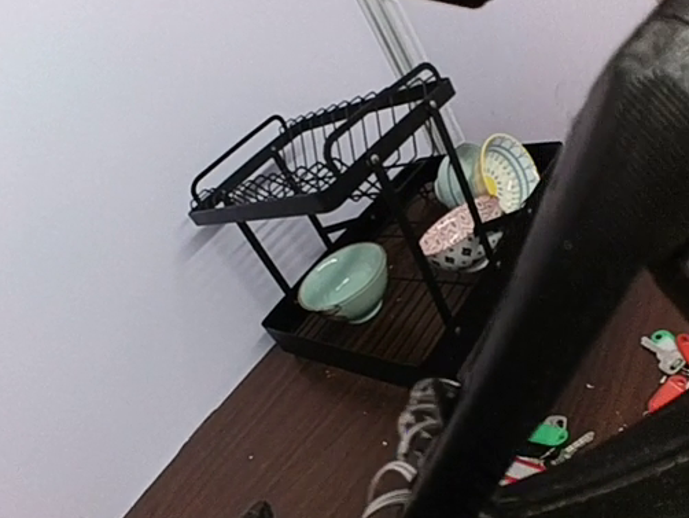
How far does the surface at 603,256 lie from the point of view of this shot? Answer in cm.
3.7 cm
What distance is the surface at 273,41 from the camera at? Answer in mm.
660 mm
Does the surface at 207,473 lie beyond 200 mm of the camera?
yes
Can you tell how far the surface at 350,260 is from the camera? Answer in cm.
60.1 cm
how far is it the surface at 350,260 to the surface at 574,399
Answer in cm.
33.3 cm
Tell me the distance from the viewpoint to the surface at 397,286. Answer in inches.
24.2 in
